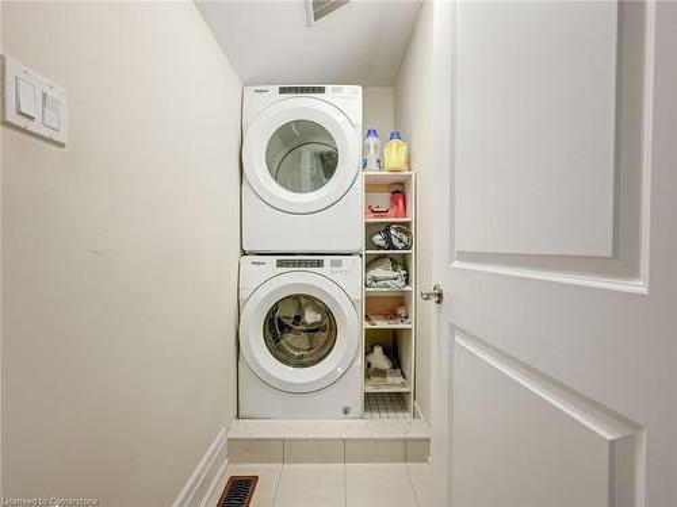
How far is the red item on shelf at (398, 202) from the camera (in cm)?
190.8
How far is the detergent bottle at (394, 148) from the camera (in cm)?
181.2
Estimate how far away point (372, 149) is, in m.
1.929
